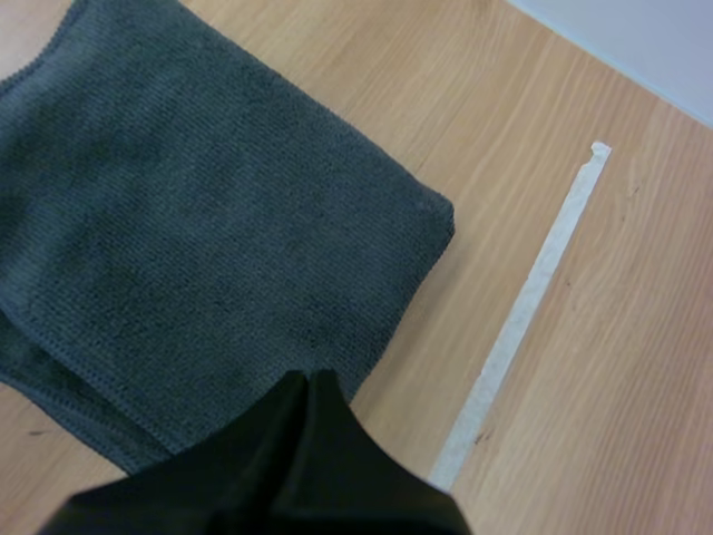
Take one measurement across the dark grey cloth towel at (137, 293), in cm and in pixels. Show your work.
Physical size ≈ 19.7 cm
Edge pixels: (51, 414), (288, 83)
Size in the image = √((288 − 51)² + (414 − 83)²) = 407 px
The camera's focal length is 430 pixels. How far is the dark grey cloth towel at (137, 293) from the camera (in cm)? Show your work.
Depth = focal length × physical size / size in the image = 430 × 19.7 / 407 = 20.8 cm
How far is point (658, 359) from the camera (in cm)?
25.7
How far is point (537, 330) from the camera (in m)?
0.251
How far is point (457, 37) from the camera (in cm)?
31.1
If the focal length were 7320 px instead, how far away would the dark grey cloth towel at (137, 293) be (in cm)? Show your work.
Depth = focal length × physical size / size in the image = 7320 × 19.7 / 407 = 354.3 cm
